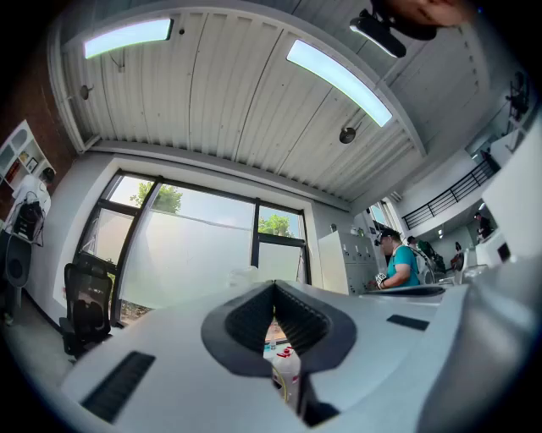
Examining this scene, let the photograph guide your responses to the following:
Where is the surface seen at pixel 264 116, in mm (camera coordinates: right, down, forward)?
(-62, -1165, 1248)

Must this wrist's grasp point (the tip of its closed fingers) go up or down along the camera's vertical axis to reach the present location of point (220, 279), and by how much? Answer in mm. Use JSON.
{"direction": "down", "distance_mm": 737}

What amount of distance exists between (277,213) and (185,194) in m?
1.535

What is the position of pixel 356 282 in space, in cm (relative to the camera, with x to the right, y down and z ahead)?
(104.4, 79.9, 125.7)

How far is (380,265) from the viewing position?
2.214 m

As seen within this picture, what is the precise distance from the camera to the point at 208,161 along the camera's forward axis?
5.398 feet

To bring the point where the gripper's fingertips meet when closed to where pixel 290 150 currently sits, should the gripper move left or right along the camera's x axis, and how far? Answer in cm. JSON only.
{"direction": "right", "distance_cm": 28.2}

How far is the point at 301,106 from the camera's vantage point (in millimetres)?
1132

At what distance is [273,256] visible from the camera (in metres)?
1.829

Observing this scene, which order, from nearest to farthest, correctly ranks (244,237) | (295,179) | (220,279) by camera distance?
(220,279) → (244,237) → (295,179)

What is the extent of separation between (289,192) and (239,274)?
1.553m

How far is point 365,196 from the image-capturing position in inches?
90.17

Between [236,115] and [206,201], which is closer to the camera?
[236,115]

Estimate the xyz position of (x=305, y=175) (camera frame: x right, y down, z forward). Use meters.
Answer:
(0.592, -0.696, 2.045)

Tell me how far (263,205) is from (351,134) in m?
1.605

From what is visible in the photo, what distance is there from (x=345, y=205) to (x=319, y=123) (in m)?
1.805

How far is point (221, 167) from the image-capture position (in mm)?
1686

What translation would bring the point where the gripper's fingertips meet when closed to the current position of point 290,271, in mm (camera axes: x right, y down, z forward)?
(294, 772, 1716)

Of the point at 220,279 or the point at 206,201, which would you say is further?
the point at 206,201

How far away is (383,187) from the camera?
191.9 centimetres

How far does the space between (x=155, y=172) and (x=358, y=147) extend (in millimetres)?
3099

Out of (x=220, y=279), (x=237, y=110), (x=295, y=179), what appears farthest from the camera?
(x=295, y=179)

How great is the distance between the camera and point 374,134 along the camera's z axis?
127.6 cm

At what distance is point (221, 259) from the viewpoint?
5.130 ft

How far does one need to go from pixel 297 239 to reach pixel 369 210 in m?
2.640

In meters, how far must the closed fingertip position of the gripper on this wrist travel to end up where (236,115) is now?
1.710

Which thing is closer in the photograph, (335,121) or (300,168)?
(335,121)
